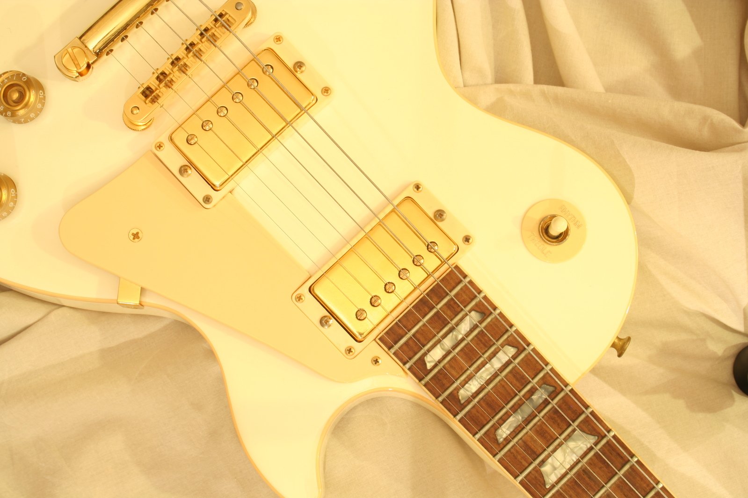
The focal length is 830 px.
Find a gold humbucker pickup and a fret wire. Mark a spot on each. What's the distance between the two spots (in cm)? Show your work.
Gold humbucker pickup: pixel (242, 118), depth: about 44.1 cm
Fret wire: pixel (512, 402), depth: about 42.5 cm
Offset across the image: about 20.3 cm
Depth offset = 44.1 - 42.5 = 1.6 cm
Distance = sqrt(offset across the image^2 + depth offset^2) = sqrt(20.3^2 + 1.6^2) = 20.4 cm
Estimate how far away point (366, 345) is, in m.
0.435
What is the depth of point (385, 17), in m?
0.458
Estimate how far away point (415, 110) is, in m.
0.451
